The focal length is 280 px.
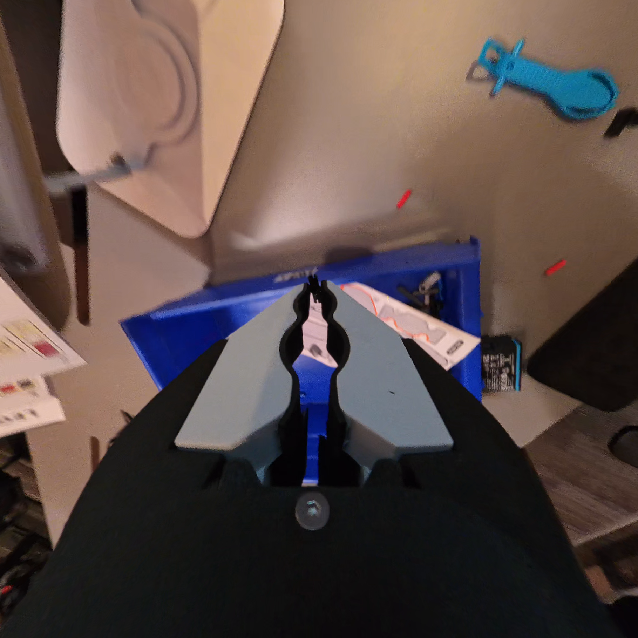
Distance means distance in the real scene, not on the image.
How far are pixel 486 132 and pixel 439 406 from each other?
0.238 metres

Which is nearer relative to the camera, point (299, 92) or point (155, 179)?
point (299, 92)

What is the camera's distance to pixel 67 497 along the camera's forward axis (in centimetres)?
74.5

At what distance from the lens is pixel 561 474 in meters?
1.372

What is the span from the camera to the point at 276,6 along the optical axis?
200 millimetres

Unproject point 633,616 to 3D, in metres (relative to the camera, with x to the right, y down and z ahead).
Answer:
(0.345, 0.327, 0.322)

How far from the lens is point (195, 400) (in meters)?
0.074

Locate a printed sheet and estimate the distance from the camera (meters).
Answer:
(415, 324), 0.247 meters

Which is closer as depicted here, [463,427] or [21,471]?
[463,427]

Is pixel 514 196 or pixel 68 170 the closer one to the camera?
pixel 514 196

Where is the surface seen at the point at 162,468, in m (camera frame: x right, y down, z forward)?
(-0.033, 0.031, 0.059)

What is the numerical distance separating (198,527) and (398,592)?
32 millimetres

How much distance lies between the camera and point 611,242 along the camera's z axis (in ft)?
0.764

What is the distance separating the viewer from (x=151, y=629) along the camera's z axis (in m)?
0.038

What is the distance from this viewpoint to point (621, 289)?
23.9 centimetres

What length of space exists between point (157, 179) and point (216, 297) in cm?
14.7

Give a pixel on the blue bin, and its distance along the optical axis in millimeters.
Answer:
[211, 317], 341 millimeters

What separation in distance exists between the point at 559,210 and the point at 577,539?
217.7 centimetres

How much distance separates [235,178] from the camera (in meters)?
0.265
